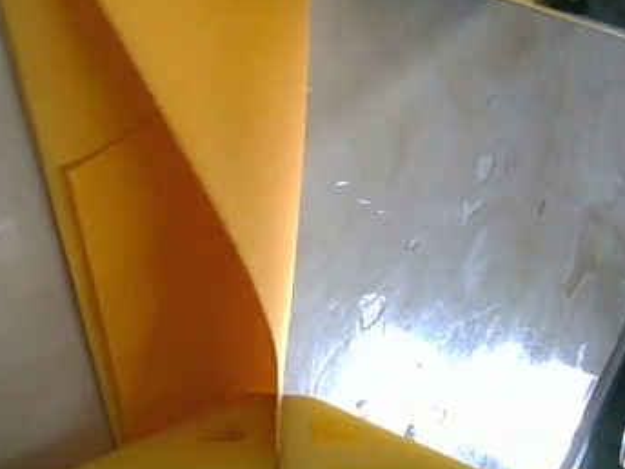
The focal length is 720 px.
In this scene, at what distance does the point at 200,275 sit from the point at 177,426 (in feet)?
0.058

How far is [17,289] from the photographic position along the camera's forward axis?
0.229 feet

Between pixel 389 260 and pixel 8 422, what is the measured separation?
75mm

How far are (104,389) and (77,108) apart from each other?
0.033 meters

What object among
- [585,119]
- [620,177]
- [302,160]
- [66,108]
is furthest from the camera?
[620,177]

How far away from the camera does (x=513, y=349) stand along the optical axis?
0.197m

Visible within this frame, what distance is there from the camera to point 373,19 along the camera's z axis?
11.0 centimetres

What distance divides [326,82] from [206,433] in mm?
51

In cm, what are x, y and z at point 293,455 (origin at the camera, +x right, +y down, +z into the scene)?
(-0.2, 2.3, 7.7)

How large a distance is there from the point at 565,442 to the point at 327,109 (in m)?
0.204

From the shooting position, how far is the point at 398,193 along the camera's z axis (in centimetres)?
12.8

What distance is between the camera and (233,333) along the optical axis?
9.3 cm

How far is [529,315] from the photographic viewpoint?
20.2cm

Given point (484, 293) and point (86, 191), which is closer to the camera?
point (86, 191)

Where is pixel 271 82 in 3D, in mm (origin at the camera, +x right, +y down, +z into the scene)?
(-5, -19, 87)

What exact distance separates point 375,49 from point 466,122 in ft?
0.127

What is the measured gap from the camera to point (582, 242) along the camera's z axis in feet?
0.756

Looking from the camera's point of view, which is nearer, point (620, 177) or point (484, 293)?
point (484, 293)

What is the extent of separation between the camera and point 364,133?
11.5cm

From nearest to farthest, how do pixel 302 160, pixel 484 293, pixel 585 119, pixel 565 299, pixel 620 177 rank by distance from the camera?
pixel 302 160 < pixel 484 293 < pixel 585 119 < pixel 565 299 < pixel 620 177

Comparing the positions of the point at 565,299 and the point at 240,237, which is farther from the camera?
the point at 565,299

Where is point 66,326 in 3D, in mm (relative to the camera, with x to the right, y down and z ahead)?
(-26, 10, 76)

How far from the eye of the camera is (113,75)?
0.071 m
